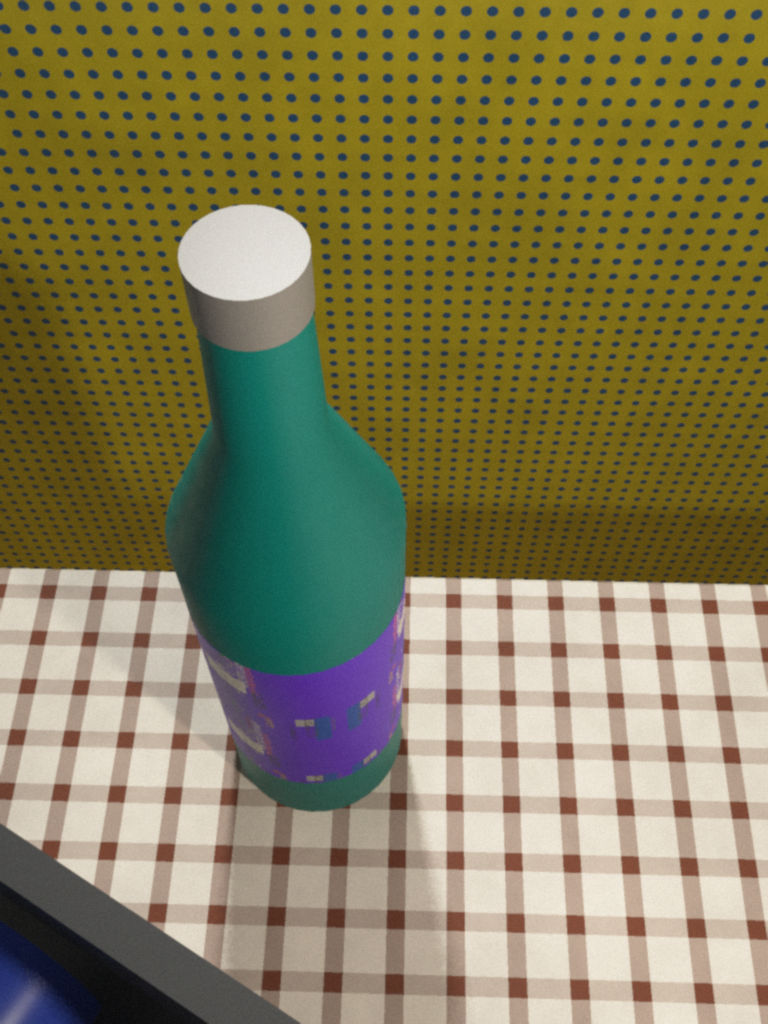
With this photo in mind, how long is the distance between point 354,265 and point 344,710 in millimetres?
444

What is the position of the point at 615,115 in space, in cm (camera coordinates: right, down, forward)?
(13.8, -23.6, 64.9)

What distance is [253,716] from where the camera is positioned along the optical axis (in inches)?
15.55

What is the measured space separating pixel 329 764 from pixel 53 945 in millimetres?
141

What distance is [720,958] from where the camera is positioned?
1.470ft

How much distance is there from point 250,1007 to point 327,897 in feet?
0.598

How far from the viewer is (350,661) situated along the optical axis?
1.174 feet

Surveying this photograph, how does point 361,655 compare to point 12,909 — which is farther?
point 12,909

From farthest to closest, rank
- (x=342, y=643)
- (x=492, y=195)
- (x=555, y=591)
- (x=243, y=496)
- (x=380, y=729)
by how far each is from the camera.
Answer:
(x=492, y=195)
(x=555, y=591)
(x=380, y=729)
(x=342, y=643)
(x=243, y=496)

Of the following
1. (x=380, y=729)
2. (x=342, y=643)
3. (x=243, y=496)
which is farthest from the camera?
(x=380, y=729)

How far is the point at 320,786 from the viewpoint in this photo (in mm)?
452

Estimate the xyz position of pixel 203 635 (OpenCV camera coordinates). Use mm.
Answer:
(-60, 41, 359)

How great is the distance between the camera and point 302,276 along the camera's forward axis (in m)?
0.243

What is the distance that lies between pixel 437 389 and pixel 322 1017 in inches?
21.11

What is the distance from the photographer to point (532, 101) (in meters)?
0.642

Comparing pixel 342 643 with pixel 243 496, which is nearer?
pixel 243 496

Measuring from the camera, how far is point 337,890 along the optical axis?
18.24 inches

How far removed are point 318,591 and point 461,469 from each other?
2.171 feet

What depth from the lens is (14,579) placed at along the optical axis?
0.544m

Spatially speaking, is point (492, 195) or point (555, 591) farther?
point (492, 195)

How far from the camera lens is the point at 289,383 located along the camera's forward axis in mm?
267

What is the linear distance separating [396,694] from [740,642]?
19.2 cm

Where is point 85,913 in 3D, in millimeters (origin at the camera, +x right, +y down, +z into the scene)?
(-81, 109, 296)
